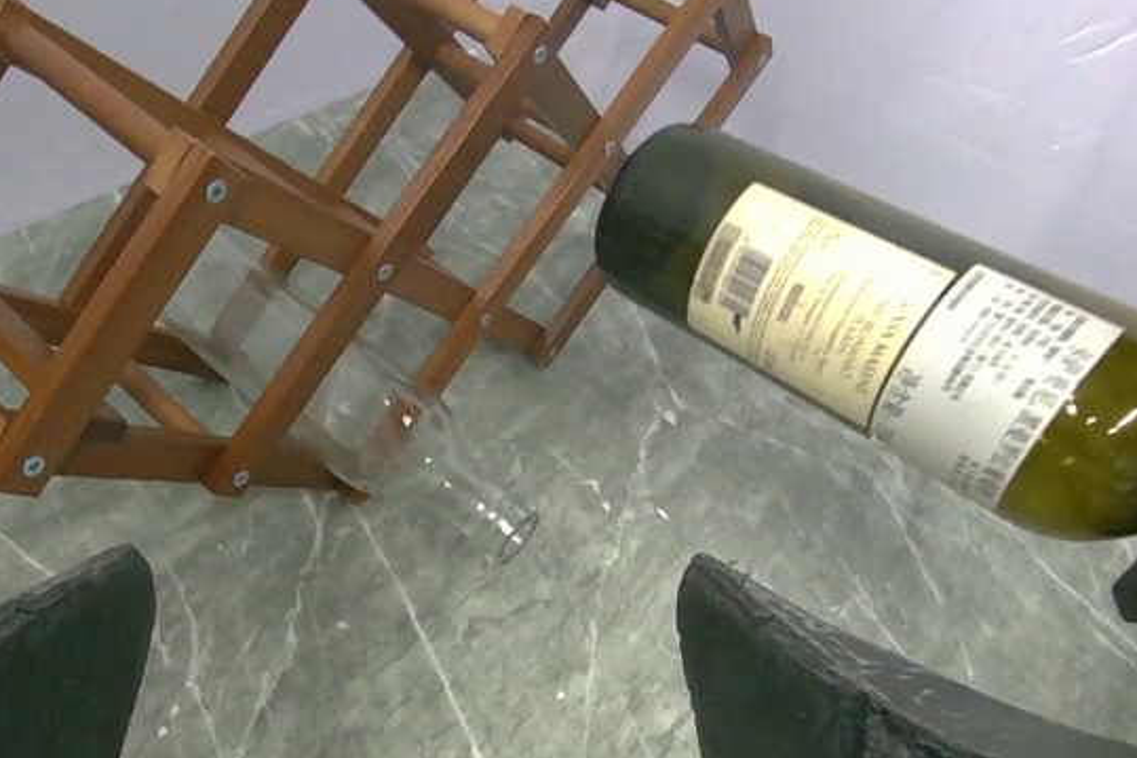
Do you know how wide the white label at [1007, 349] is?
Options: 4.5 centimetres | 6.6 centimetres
4.5 centimetres

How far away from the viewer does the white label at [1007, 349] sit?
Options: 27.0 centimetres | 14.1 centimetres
27.0 centimetres

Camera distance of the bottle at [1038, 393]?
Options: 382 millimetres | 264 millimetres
264 millimetres

